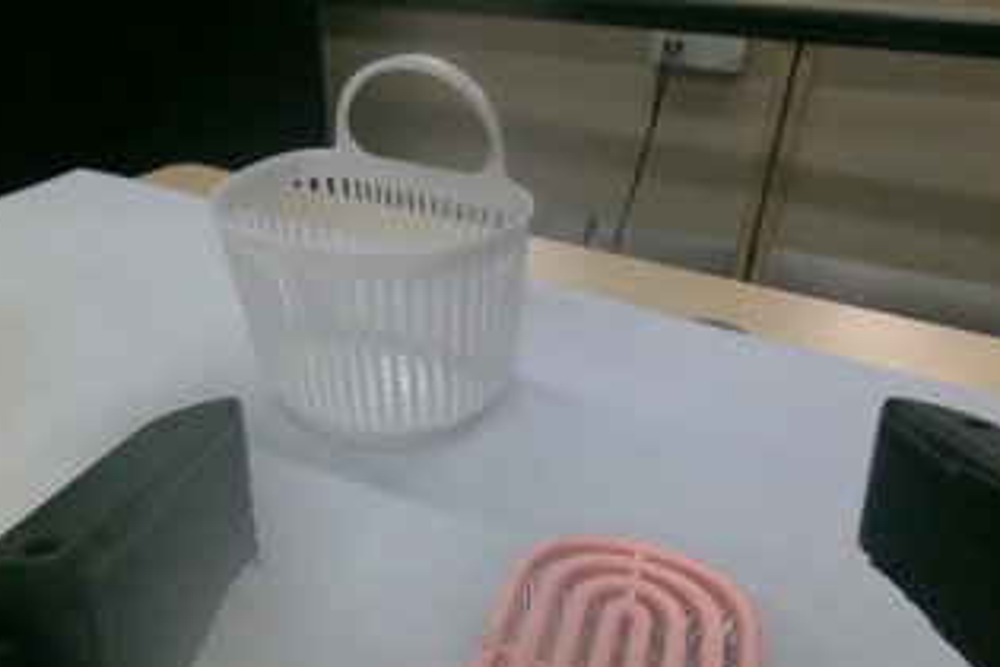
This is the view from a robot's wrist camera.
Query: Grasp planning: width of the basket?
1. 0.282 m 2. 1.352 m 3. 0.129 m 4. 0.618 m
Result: 3. 0.129 m
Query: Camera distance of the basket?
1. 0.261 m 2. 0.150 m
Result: 1. 0.261 m
